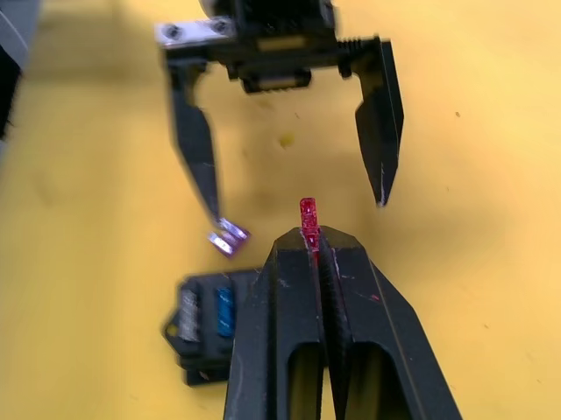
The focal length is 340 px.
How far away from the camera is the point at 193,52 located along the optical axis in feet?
0.512

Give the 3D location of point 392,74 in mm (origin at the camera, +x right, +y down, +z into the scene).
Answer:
(53, -63, 164)

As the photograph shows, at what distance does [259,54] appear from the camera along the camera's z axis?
0.164 meters

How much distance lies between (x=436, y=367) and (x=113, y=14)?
13.16 inches

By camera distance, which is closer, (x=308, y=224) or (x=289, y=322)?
(x=289, y=322)

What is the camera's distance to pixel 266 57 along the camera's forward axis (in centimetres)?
16.6

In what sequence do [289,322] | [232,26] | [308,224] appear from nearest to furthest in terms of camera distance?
1. [289,322]
2. [308,224]
3. [232,26]

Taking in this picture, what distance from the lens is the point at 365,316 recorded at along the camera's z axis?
6.3 cm

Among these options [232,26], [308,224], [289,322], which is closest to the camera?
[289,322]

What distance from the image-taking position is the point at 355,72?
0.613 feet

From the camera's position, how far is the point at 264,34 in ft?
0.479

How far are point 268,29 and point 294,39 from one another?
0.045ft

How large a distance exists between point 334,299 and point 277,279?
1.2 centimetres

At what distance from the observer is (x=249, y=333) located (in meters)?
0.063

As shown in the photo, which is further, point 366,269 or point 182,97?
point 182,97

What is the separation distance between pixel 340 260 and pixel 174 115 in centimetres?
11.4

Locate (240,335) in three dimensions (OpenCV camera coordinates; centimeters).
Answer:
(-0.7, 2.4, 6.3)

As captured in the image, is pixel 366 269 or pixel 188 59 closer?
pixel 366 269

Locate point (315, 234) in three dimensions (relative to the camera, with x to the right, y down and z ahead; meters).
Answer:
(0.009, 0.007, 0.090)

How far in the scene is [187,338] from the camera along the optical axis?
148mm

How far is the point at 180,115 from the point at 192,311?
0.089m

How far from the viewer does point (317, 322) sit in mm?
62
